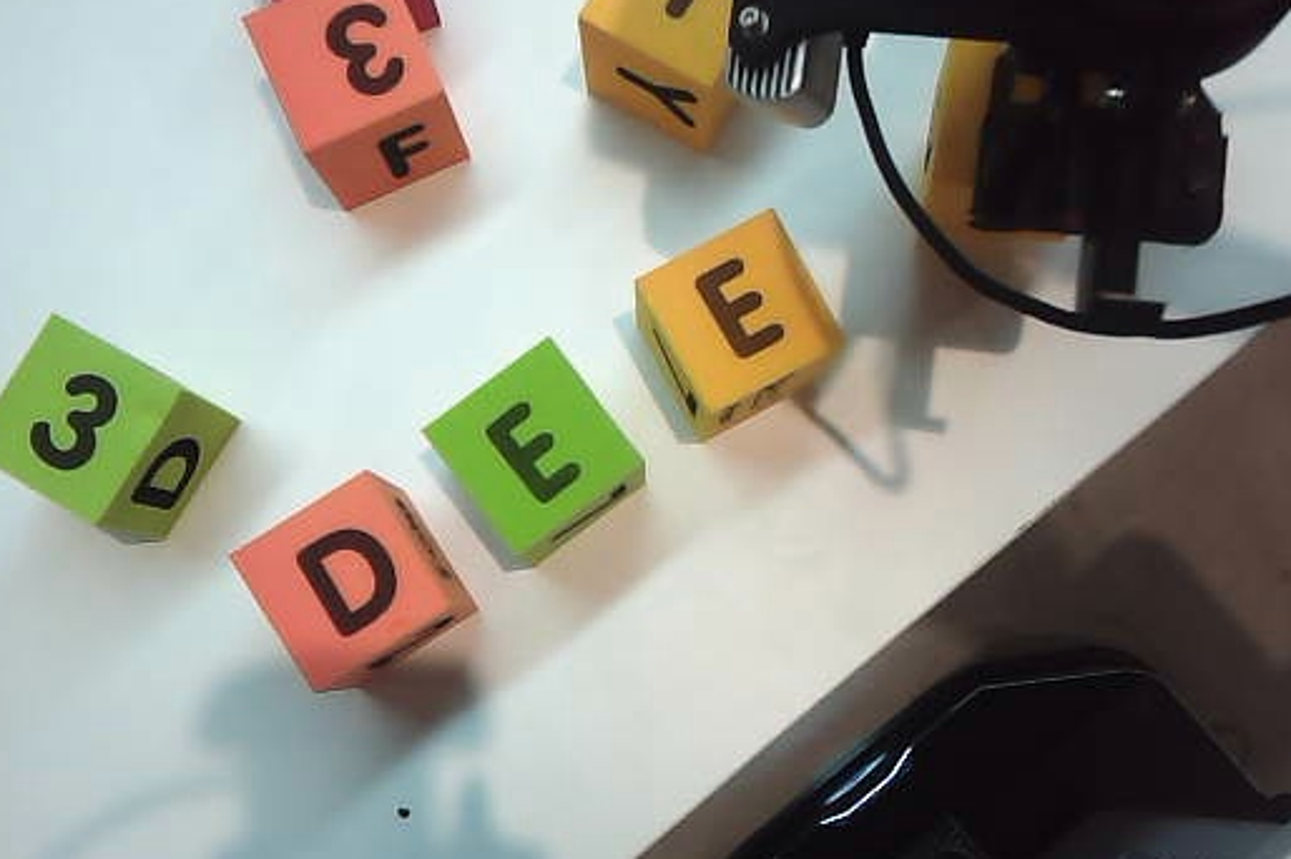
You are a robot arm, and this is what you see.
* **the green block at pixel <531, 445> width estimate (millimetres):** 50
